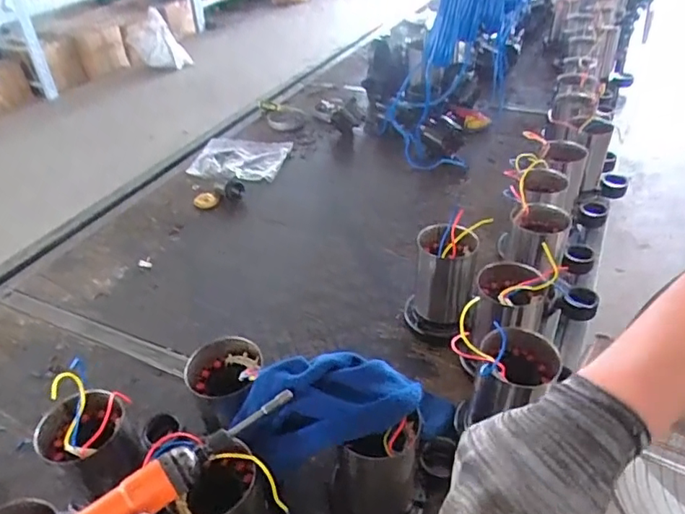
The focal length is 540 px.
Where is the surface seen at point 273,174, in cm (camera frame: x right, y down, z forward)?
(-17.7, -21.1, 137.3)

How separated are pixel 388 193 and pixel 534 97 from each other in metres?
0.858

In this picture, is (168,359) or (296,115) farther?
(296,115)

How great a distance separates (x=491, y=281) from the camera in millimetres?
780

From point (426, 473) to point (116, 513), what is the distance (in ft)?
1.210

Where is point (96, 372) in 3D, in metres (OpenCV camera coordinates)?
(-0.395, 0.186, 0.863)

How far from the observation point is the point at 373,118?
158.2cm

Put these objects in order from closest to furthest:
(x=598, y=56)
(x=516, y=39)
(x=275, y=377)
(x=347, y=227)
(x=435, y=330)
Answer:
(x=275, y=377) < (x=435, y=330) < (x=347, y=227) < (x=598, y=56) < (x=516, y=39)

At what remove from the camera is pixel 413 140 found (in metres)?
1.376

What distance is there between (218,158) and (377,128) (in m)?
0.458

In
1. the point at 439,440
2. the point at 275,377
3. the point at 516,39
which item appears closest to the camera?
the point at 275,377

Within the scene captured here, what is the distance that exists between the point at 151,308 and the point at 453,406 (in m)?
0.564

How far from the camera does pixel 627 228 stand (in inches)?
91.95

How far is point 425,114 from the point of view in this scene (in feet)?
4.577

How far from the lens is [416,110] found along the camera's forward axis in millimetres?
1422

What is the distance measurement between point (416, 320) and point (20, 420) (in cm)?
62.9

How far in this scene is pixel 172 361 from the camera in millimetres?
886

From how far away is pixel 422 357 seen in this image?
873mm

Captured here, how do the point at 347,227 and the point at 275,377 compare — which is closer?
the point at 275,377

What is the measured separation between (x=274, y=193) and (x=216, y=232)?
0.640 ft

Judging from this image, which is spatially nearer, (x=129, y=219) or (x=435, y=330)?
(x=435, y=330)

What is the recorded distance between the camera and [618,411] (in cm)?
35.2

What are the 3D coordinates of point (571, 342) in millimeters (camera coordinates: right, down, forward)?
(376, 141, 883)
